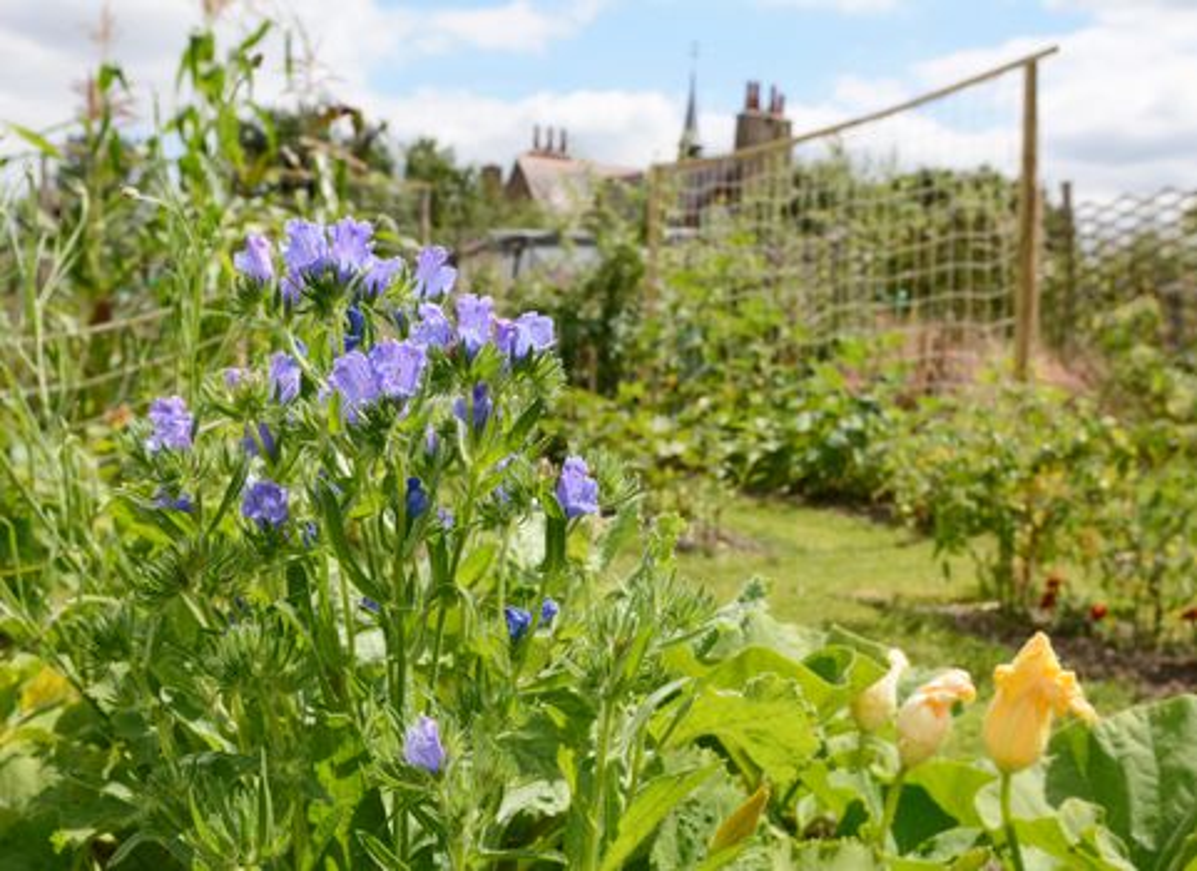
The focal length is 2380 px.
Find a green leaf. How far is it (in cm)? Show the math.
Position in the image: (752, 725)
Edges: (665, 710), (817, 735)
Apparent size = sqrt((817 - 665)**2 + (735 - 710)**2) = 154 px
Actual size ~ 13.7 cm
Depth = focal length * actual size / apparent size = 2380 * 13.7 / 154 = 211.7 cm
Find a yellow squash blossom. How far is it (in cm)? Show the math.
Position in the image: (1031, 705)
Edges: (1001, 770), (1051, 643)
Apparent size = sqrt((1051 - 1001)**2 + (770 - 643)**2) = 136 px
Actual size ~ 12.5 cm
Depth = focal length * actual size / apparent size = 2380 * 12.5 / 136 = 218.8 cm
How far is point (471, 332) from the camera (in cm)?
192.9
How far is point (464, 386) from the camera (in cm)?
192.6
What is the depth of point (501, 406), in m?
1.956
